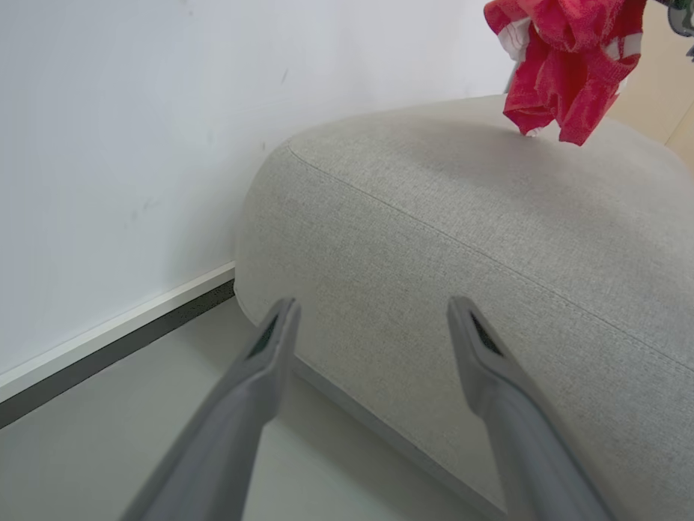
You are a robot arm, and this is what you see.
camera-to-sofa at [520, 241] distance	12 in
depth reading for the surface at [12, 416]	16 in
the surface at [157, 173] camera distance	16 in
viewer distance to the surface at [304, 215]	14 in
the surface at [285, 282] range from camera	16 in
the surface at [85, 195] / the sofa at [520, 241] distance	16 in
the surface at [85, 195] distance from viewpoint	14 in
